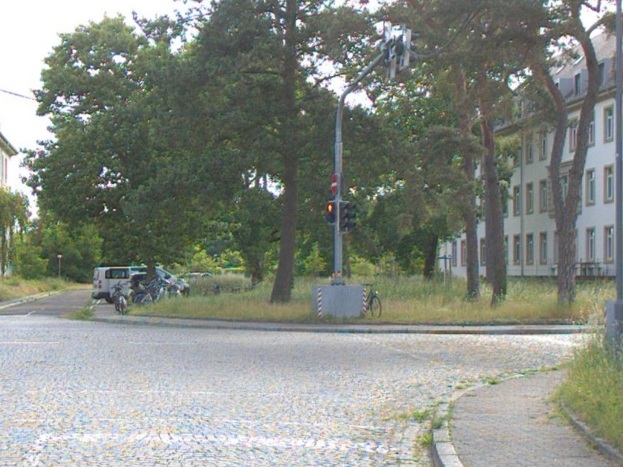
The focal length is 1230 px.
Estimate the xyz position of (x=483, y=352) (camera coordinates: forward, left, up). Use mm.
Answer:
(24943, -3401, -2265)

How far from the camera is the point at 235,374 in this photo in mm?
18422

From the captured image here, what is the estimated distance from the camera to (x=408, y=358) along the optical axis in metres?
22.9

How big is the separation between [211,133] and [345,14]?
5784 millimetres

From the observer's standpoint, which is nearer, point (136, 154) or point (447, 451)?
point (447, 451)

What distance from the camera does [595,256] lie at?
79136 millimetres

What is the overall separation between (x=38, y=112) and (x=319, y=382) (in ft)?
137

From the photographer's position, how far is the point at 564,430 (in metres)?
11.8

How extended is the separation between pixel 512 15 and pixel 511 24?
266mm

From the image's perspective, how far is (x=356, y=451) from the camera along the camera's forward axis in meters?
11.1

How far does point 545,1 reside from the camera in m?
33.3

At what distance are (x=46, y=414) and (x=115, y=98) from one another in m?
42.9

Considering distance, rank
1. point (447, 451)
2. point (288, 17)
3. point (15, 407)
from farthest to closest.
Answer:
point (288, 17), point (15, 407), point (447, 451)

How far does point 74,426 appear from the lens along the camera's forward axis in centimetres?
1195

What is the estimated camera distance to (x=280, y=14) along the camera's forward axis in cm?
4455

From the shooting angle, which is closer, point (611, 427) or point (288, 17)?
point (611, 427)

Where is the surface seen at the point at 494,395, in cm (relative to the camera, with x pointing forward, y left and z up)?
(1565, -228, -193)

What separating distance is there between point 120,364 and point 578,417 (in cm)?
959

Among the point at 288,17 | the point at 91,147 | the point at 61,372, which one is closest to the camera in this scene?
the point at 61,372

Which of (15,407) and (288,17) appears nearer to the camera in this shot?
(15,407)

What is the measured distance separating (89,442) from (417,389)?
23.3ft

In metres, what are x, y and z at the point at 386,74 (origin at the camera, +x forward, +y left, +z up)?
(36.53, -2.14, 4.44)

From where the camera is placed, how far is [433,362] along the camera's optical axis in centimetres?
2199
